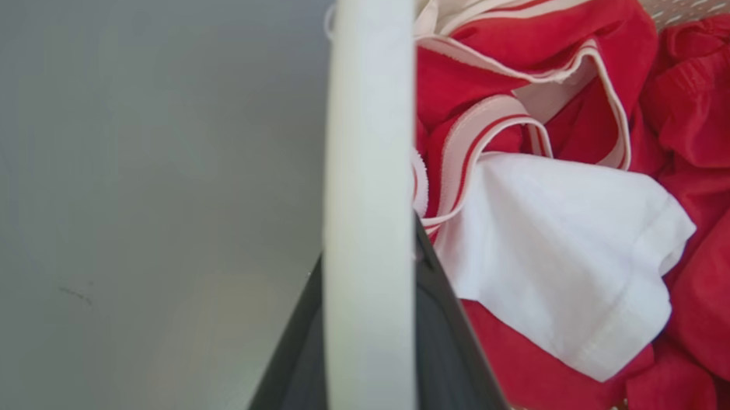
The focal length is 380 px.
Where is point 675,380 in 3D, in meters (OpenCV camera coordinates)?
(0.114, 0.065, 0.136)

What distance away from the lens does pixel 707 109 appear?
14.2 centimetres

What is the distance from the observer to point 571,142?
6.50 inches

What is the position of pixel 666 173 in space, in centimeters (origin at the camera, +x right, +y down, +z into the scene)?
(12.5, -1.3, 15.3)

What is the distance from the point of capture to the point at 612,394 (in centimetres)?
14.5

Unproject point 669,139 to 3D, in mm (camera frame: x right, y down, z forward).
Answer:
(120, -26, 146)

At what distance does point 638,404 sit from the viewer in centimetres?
13.8

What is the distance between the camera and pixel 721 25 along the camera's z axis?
15.2 cm

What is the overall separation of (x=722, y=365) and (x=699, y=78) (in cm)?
10.9

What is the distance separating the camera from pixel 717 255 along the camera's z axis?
0.445 feet

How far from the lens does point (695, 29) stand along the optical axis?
0.513ft

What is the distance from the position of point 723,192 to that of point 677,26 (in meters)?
0.08

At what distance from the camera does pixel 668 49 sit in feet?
0.53

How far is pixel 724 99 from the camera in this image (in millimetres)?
141
